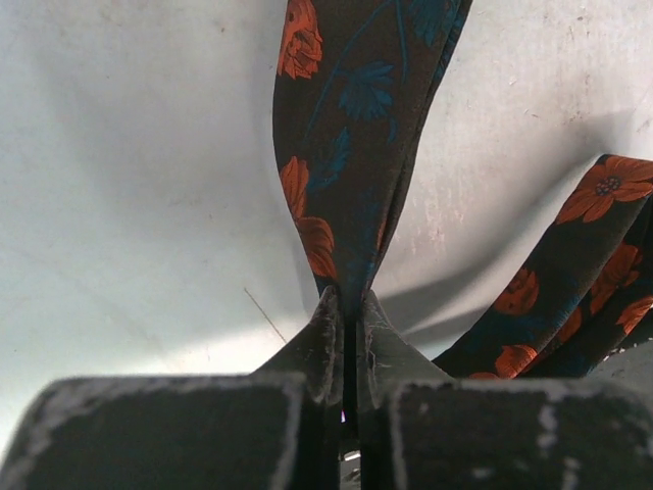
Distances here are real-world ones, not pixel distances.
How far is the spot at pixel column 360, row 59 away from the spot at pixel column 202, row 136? 2.2in.
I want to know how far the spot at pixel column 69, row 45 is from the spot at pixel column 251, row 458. 5.4in.
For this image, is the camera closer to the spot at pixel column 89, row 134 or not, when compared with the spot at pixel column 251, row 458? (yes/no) No.
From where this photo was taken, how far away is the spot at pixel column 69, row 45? 5.0in.
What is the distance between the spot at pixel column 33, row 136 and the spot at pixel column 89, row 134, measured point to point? 0.6in.
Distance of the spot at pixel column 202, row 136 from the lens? 5.6in.
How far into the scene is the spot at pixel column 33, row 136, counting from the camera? 5.2in.
